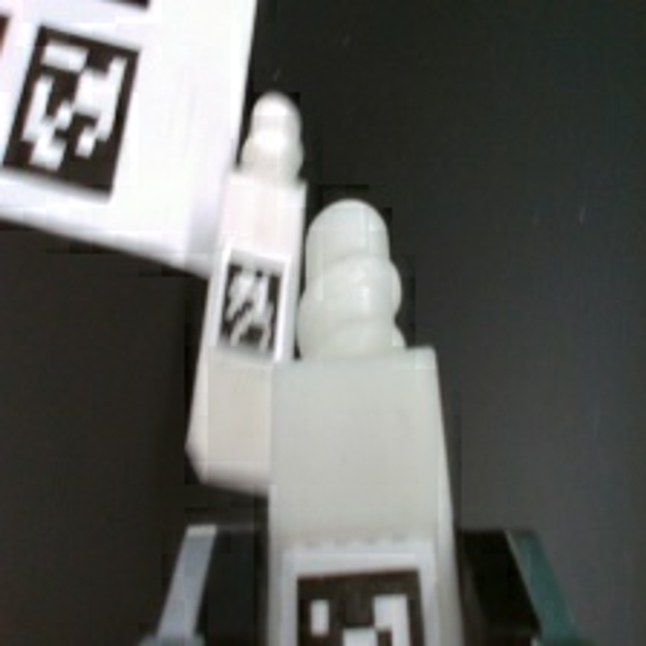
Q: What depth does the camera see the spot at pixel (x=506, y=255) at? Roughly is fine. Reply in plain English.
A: From the lens, the spot at pixel (x=506, y=255) is about 21 cm away.
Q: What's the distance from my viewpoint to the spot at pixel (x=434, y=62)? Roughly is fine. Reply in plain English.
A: Measured from the camera, the spot at pixel (x=434, y=62) is 23 cm away.
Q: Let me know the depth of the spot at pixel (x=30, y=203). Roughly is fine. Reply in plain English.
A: The spot at pixel (x=30, y=203) sits 19 cm from the camera.
